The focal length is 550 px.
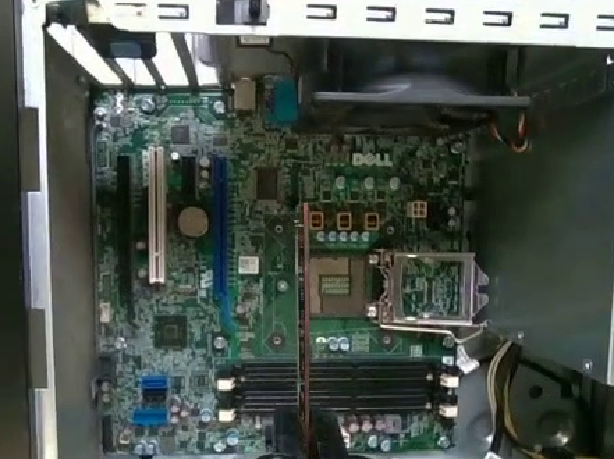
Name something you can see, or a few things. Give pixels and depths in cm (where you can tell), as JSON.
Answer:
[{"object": "ram", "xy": [305, 327]}, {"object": "board", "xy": [183, 285], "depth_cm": 36.1}]

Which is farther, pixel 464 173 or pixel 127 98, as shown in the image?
pixel 464 173

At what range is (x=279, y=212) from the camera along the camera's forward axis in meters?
0.37

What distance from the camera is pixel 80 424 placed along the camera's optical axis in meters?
0.32

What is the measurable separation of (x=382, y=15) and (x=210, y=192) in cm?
18.3

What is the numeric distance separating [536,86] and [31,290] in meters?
0.27

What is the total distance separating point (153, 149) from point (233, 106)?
5.9 cm

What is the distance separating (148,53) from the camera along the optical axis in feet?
0.76

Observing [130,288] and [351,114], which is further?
[130,288]

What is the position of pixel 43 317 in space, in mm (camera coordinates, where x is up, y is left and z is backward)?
(-34, 103, -205)

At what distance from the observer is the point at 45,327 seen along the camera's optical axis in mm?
206

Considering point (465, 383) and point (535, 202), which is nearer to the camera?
point (535, 202)

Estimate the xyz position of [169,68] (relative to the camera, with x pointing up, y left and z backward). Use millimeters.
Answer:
(91, 79, -317)

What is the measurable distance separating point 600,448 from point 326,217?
258 mm

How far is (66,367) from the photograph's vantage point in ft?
0.97

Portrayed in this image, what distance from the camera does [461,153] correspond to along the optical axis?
0.38m

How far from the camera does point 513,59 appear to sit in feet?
0.78

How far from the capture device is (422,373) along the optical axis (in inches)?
14.91
